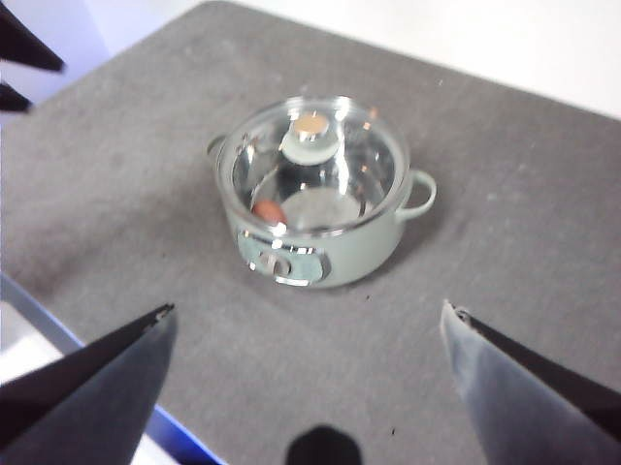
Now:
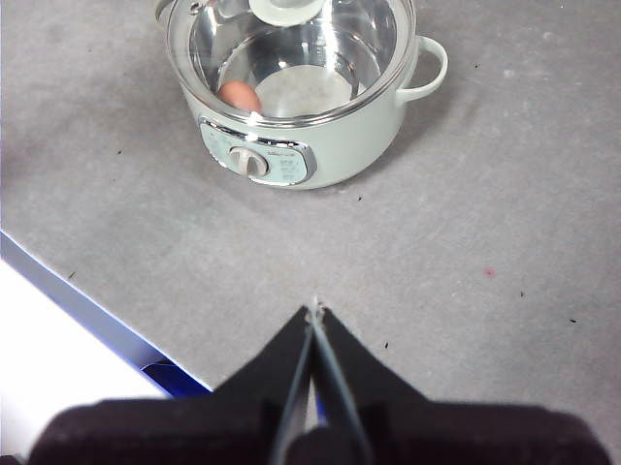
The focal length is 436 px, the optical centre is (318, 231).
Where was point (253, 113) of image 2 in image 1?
[279, 225]
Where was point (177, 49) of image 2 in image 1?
[223, 177]
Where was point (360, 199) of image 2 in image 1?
[368, 298]
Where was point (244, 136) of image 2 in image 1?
[271, 243]
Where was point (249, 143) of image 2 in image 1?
[275, 249]
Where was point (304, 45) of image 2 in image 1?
[321, 173]
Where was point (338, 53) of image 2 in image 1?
[348, 180]
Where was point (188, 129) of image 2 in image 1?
[223, 237]
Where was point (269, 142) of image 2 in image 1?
[292, 249]
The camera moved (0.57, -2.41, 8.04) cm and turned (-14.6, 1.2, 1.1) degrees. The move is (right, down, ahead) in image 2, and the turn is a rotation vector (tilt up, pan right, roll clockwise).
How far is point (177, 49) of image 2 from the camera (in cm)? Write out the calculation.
In image 1: (223, 177)
Lens distortion: small
Without the rotation = (223, 177) rotated by (14.6, -1.2, -1.1) degrees = (204, 59)
Parallax in x = 204 - 177 = 27 px
Pixels from centre = 204 - 318 = -114 px
Depth = (focal length · move right - pixels from centre · move ahead) / parallax = (436 · 0.57 - (-114) · 8.04) / 27 = (248.52 - (-916.56)) / 27 = 1165.08 / 27 = 43.2 cm
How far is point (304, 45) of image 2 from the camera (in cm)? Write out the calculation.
In image 1: (321, 173)
Lens distortion: small
Without the rotation = (321, 173) rotated by (14.6, -1.2, -1.1) degrees = (309, 53)
Parallax in y = 53 - 45 = 8 px, too small to triangulate
Depth by eye ≈ 51.8 cm
